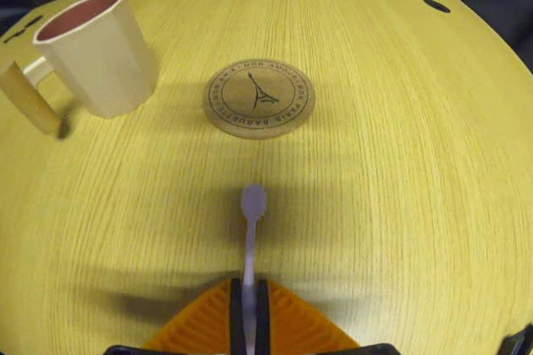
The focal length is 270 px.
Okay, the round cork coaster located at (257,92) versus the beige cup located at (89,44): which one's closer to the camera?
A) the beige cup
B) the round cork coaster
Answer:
A)
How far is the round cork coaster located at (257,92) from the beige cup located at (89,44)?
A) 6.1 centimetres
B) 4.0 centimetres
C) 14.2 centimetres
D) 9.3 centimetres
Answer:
C)
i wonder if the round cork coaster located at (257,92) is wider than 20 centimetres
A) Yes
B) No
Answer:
B)
